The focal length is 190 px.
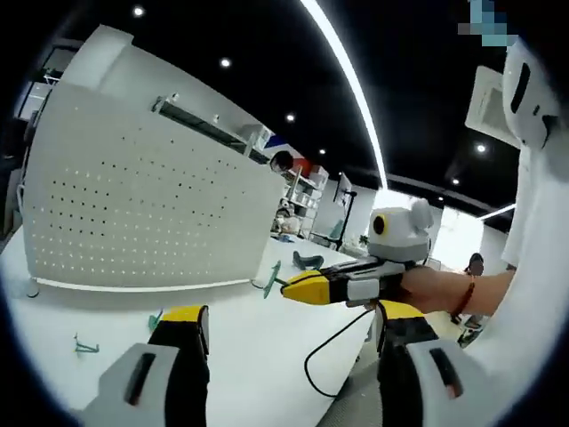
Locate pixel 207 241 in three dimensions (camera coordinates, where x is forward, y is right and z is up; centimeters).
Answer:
(43.8, -20.5, -5.9)

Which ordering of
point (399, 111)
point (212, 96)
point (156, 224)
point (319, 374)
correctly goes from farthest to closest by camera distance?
point (212, 96), point (399, 111), point (156, 224), point (319, 374)

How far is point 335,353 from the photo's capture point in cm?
33.3

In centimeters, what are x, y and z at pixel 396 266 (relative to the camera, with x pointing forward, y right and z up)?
(17.2, 11.4, -5.1)

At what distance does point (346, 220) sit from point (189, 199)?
204.8cm

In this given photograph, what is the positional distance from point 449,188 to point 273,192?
5497 millimetres

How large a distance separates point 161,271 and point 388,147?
421.8 cm

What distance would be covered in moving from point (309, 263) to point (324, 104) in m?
2.92

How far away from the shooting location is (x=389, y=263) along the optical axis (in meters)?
0.18

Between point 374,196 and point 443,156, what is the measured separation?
8.835ft

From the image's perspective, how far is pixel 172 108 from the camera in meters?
1.66

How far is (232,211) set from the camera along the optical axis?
0.48 metres

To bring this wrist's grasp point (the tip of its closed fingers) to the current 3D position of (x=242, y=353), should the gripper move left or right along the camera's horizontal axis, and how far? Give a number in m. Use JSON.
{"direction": "left", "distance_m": 0.083}

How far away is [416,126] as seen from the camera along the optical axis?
2.37 meters

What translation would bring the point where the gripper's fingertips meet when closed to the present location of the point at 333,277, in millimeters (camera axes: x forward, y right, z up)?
(53, 47, -9)

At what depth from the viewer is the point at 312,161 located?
5.17 m

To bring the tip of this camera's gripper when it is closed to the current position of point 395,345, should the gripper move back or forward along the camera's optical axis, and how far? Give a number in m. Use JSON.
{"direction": "back", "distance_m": 0.065}

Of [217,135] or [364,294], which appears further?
[217,135]

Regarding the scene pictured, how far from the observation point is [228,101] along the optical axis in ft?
8.95

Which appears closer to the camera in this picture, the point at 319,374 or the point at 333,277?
the point at 333,277

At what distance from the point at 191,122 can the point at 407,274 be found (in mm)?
2780

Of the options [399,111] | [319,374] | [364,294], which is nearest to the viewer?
[364,294]

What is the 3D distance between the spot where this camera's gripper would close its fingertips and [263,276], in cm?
61.1

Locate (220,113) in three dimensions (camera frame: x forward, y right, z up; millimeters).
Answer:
(2694, -1164, 1776)

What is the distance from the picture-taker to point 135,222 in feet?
0.91

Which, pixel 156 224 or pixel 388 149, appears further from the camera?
pixel 388 149

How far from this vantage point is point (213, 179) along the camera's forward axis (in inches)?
15.96
